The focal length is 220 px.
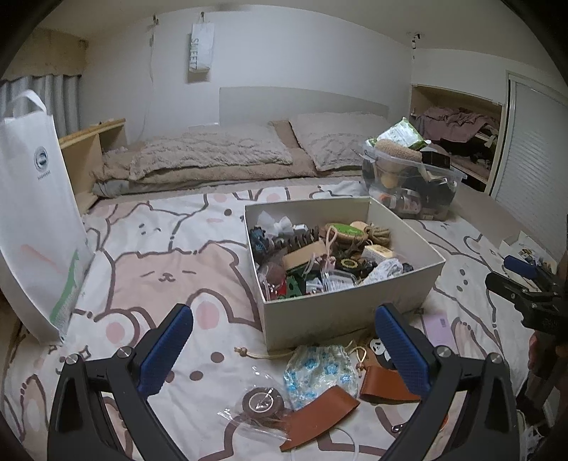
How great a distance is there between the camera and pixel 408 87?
3.774ft

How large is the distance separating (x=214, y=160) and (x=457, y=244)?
35.79 inches

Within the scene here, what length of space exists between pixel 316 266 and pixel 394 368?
0.217m

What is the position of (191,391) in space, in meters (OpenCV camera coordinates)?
(-0.121, 0.197, 0.223)

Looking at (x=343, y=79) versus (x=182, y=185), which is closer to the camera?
(x=182, y=185)

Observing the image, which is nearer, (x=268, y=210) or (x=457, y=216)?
(x=268, y=210)

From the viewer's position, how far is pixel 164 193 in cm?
72.7

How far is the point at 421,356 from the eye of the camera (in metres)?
0.062

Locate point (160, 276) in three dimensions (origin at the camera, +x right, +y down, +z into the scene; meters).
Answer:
(-0.247, 0.068, 0.395)

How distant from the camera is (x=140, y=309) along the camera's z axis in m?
0.321

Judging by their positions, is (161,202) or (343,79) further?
(343,79)

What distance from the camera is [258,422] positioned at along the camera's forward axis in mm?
187

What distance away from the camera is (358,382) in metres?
0.246

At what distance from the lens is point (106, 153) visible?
738 millimetres

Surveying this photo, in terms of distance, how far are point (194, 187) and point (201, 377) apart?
69.9 cm

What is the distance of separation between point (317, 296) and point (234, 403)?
0.179m

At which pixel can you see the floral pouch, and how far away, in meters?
(320,369), 0.262 meters

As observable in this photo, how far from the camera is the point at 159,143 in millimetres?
702
